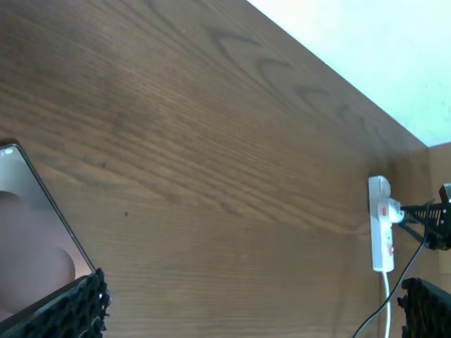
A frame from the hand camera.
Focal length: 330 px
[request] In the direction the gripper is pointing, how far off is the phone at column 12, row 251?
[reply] around 134 mm
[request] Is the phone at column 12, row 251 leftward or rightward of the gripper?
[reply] left
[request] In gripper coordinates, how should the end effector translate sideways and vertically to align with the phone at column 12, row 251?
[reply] 199 mm left and 91 mm down
